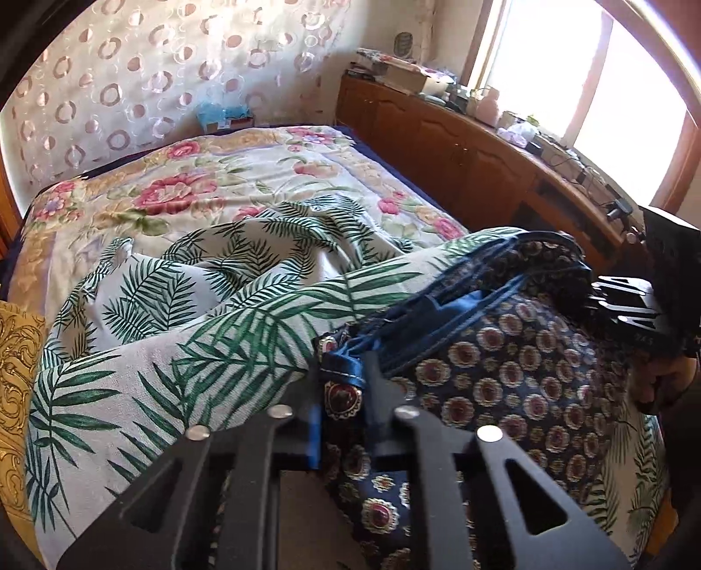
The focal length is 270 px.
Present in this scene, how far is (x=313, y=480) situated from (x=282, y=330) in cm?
8.0

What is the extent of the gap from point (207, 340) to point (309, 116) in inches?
77.03

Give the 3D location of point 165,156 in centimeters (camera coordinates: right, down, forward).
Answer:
(-67.9, -53.1, 77.2)

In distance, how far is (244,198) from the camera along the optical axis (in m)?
0.648

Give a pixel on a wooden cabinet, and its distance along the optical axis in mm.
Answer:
(460,149), 1150 mm

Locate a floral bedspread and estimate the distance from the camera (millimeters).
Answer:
(196, 189), 658 millimeters

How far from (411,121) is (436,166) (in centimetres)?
31.5

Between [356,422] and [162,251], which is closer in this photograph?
[356,422]

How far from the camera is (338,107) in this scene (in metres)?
1.637

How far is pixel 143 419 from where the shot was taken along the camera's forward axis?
94mm

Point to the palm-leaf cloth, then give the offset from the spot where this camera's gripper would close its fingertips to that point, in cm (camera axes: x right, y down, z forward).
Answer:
(175, 351), offset (-8.8, -0.6, -1.0)

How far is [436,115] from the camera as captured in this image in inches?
45.52

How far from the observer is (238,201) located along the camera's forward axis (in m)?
0.638

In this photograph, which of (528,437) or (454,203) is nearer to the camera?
(528,437)

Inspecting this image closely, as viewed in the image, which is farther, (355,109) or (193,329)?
(355,109)

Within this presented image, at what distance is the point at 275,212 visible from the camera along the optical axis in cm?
61.3

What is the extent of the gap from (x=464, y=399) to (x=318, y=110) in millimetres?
2019

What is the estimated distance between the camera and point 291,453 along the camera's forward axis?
6.5 centimetres

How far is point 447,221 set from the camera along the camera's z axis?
0.776m

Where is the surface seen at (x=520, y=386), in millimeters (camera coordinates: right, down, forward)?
(106, 54, 131)
